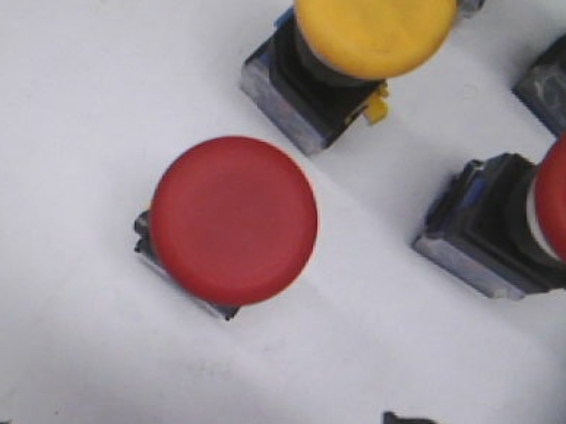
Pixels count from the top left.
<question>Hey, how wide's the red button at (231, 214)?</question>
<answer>Just about 3.8 cm.</answer>
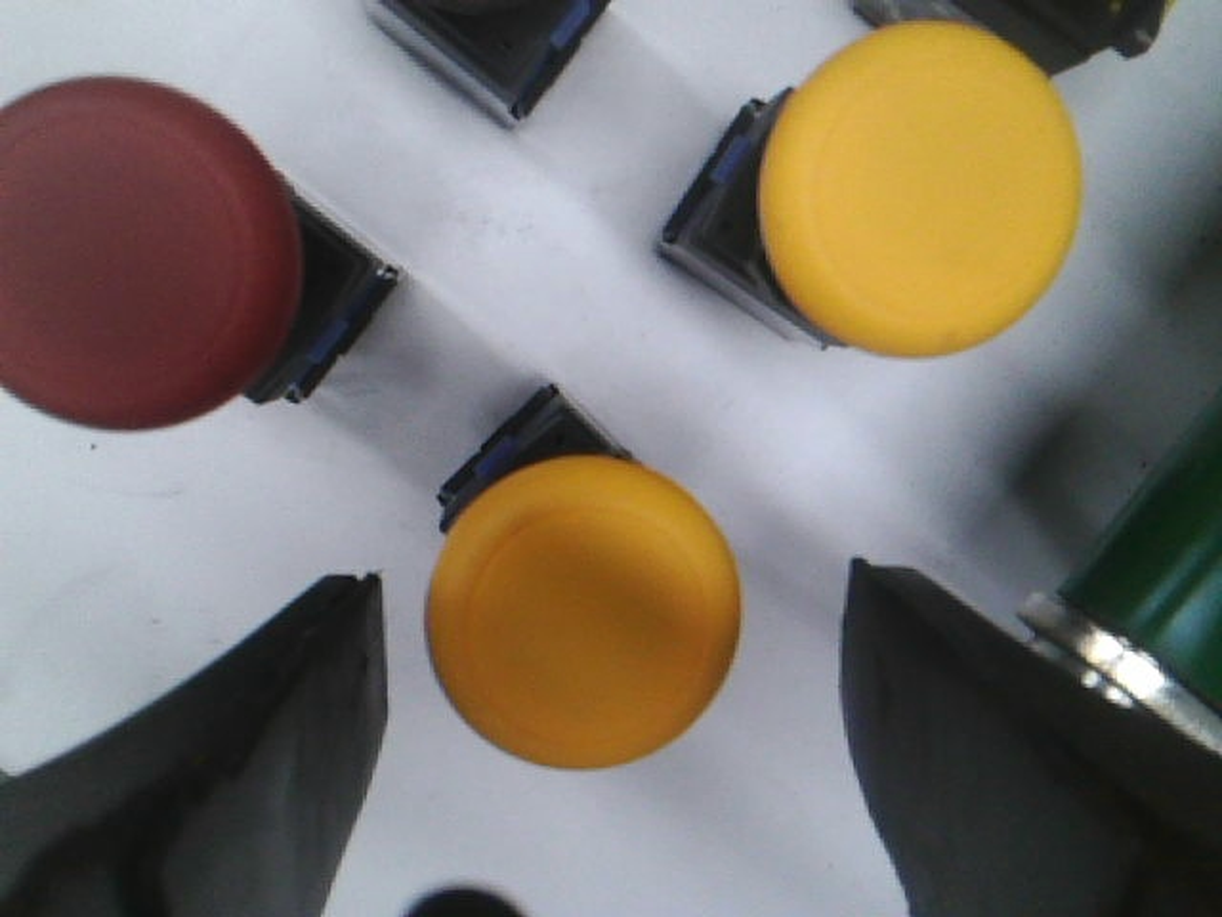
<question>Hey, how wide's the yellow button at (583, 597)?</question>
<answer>Just about 3.7 cm.</answer>
